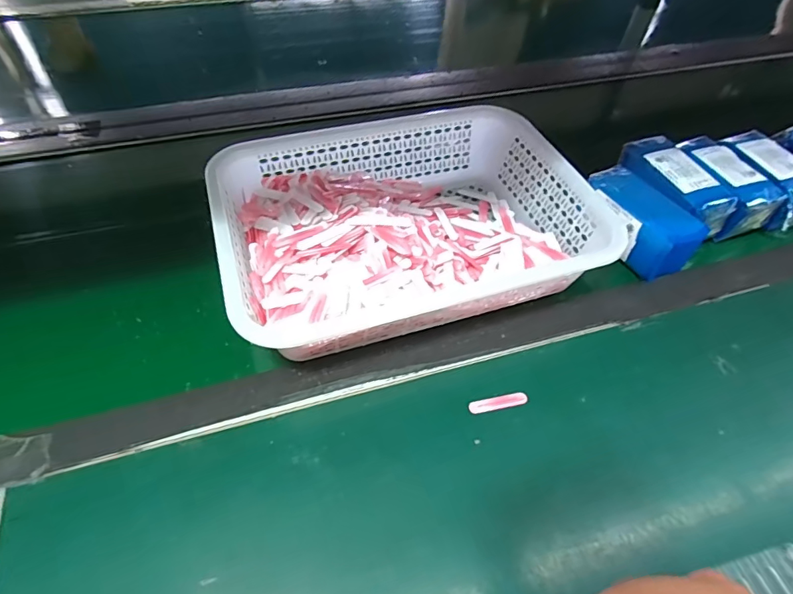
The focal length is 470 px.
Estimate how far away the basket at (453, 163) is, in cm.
48.5
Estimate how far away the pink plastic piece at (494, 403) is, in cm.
39.9
